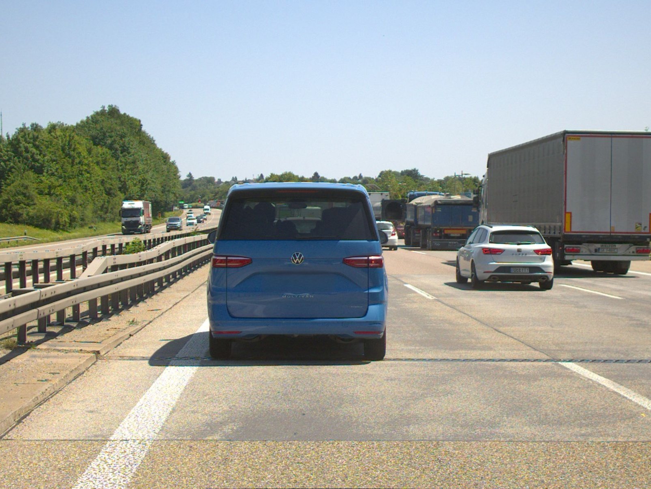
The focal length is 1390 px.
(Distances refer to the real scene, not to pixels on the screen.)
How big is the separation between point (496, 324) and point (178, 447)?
433 inches

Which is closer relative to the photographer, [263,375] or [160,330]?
[263,375]

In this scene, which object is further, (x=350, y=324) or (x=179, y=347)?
(x=179, y=347)

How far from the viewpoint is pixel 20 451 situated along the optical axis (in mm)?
8824

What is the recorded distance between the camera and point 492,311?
22.2 meters

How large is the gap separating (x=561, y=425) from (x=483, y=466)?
187 centimetres

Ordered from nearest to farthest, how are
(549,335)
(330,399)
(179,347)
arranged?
(330,399)
(179,347)
(549,335)

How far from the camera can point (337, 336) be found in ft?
45.5

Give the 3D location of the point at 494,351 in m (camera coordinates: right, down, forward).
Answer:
(1.88, 1.19, 15.56)

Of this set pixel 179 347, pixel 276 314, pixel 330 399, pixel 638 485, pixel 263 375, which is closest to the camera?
pixel 638 485

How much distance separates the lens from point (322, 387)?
39.8 ft

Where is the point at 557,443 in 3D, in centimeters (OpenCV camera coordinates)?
(155, 132, 938)

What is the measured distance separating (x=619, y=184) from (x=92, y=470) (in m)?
30.8

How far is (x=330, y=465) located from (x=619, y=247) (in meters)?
30.5

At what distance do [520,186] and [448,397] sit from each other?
3564 centimetres

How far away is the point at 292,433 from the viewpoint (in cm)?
959

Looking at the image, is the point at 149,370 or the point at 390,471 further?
the point at 149,370

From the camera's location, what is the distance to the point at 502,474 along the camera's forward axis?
8214 mm

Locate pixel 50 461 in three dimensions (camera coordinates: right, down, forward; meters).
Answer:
(-1.67, 1.31, 8.48)

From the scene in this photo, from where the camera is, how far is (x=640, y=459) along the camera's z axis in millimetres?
8828

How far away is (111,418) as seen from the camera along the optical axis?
10153 millimetres

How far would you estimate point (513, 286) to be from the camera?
3045 cm

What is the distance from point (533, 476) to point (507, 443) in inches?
46.8
